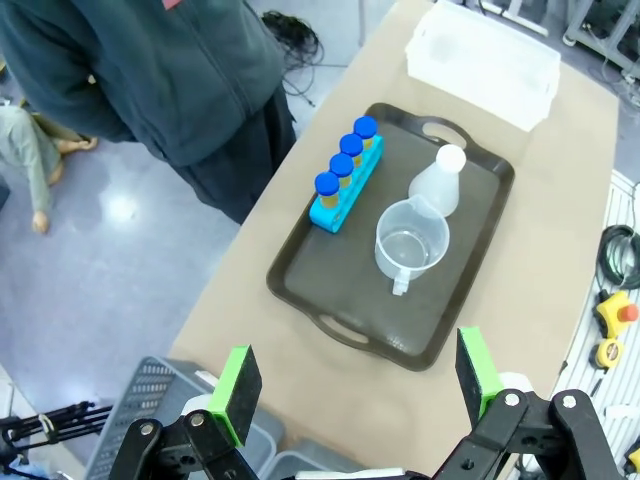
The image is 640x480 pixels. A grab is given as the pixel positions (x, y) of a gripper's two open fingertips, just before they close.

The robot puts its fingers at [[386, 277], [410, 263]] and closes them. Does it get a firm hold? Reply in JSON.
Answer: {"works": true}

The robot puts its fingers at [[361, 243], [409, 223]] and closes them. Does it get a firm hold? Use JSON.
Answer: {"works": false, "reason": "blocked"}

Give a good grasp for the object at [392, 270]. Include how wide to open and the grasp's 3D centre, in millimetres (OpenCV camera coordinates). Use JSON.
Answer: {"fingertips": [[380, 273], [404, 261]], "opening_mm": 36, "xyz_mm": [93, 30, 479]}

